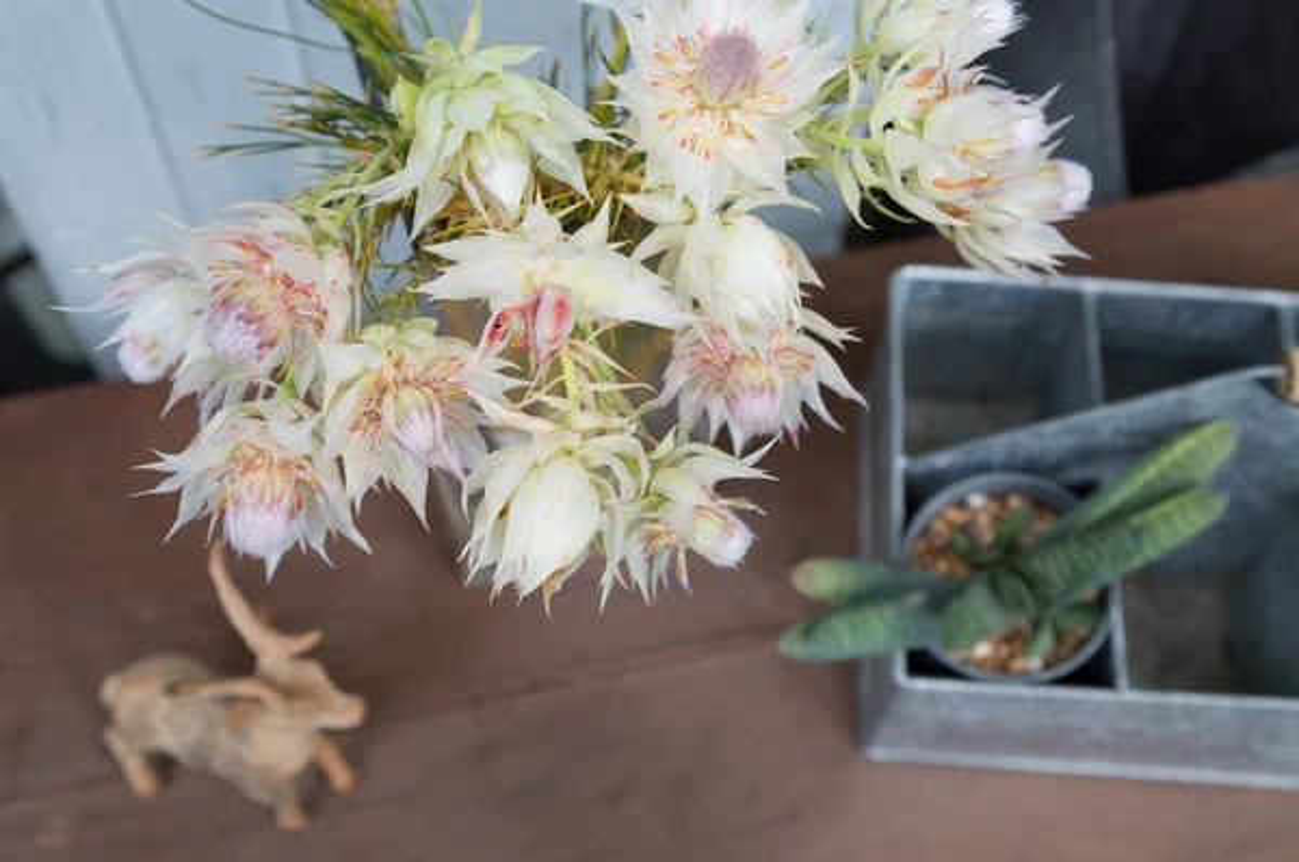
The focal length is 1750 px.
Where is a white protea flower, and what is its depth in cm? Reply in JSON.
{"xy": [550, 282], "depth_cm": 38.2}
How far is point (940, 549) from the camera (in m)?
0.539
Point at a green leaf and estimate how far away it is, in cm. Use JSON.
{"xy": [1116, 546], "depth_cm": 45.9}
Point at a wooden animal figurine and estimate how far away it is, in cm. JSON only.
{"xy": [234, 713], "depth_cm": 49.7}
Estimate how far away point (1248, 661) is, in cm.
55.5
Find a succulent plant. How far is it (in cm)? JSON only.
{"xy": [1018, 570], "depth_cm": 48.8}
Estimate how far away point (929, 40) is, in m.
0.390
